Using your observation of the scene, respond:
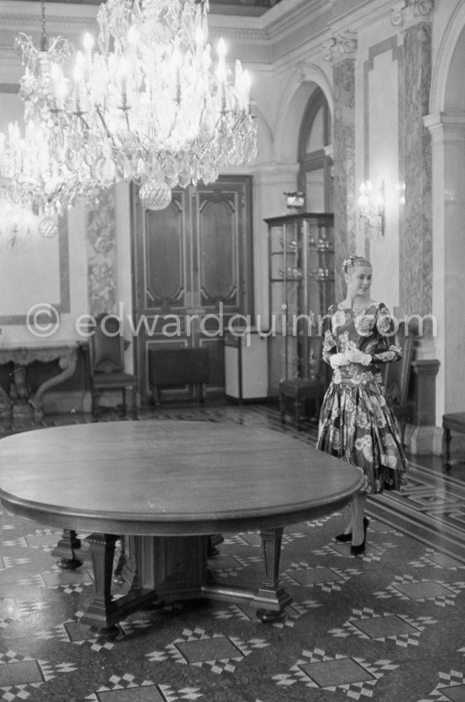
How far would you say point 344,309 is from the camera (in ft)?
17.9

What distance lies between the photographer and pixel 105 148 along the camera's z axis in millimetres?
6145

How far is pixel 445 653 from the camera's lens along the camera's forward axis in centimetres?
396

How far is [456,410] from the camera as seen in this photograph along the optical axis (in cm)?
820

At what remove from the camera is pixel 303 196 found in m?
10.6

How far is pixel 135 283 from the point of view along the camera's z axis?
11.5m

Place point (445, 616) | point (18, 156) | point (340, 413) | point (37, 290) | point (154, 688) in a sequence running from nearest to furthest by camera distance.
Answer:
point (154, 688), point (445, 616), point (340, 413), point (18, 156), point (37, 290)

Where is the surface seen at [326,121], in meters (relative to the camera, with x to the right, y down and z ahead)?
(1.07, -2.61, 10.95)

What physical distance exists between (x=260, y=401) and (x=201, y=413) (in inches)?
40.5

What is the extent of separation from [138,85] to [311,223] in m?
4.43

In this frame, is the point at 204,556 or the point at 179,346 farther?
the point at 179,346

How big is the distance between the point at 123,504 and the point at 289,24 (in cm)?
823

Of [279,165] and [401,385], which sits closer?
[401,385]

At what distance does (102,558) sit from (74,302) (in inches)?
279

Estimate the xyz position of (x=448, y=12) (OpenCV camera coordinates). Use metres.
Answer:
(1.74, -2.73, 7.76)

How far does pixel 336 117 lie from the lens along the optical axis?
9438mm

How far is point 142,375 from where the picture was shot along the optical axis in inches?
459

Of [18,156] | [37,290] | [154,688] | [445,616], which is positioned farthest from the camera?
[37,290]

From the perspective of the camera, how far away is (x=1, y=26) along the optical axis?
10.6m

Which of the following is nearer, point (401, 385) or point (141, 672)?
point (141, 672)

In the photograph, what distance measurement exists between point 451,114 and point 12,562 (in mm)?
5067

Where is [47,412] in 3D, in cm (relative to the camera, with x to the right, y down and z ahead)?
(-212, 70, 1104)

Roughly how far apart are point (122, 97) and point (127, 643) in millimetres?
3119
